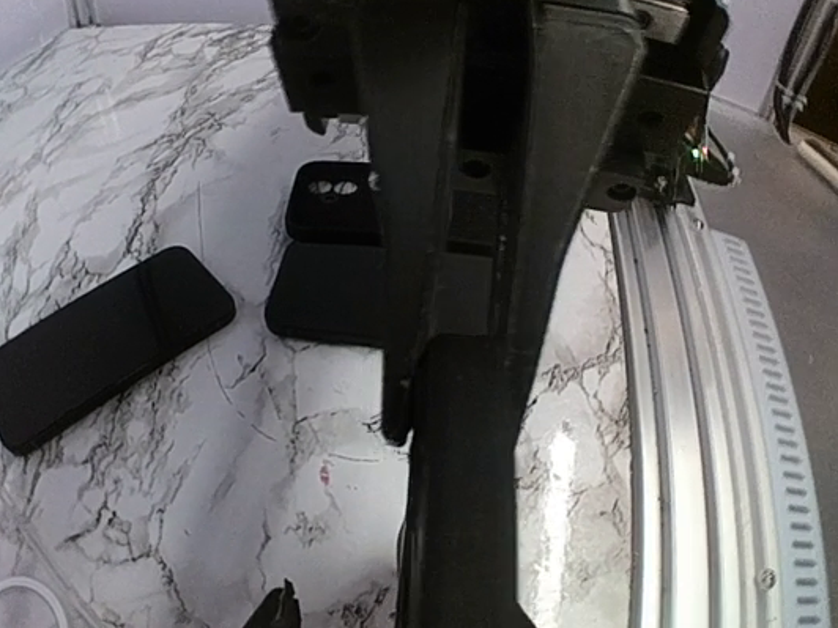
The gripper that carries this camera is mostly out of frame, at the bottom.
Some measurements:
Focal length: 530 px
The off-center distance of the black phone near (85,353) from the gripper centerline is 0.16 meters left.
